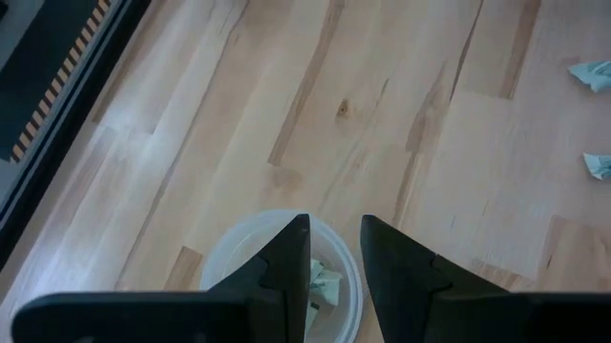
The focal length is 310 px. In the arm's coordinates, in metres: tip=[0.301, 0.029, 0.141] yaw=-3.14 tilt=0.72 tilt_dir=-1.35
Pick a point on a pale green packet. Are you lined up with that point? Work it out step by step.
Pale green packet: pixel (593, 72)
Where the gripper would land if it went straight down: (351, 253)
Error right in the picture ~ 0.182 m
Error up in the picture ~ 0.130 m
Picture right, in the arm's axes = (cos(yaw), sin(yaw)) = (cos(-3.14), sin(-3.14)) = (-1.000, -0.002)
Picture up, in the arm's axes = (-sin(yaw), cos(yaw)) = (0.002, -1.000)
Move = error right * picture right + error up * picture up = 0.182 * (-1.000, -0.002) + 0.130 * (0.002, -1.000) = (-0.182, -0.130) m
Goal = tip + move = (0.301, 0.029) + (-0.182, -0.130) = (0.119, -0.101) m
Length of the move = sqrt((-0.182)**2 + (-0.130)**2) = 0.224 m
Lined up (within 0.02 m)? 0.224 >= 0.02, so no
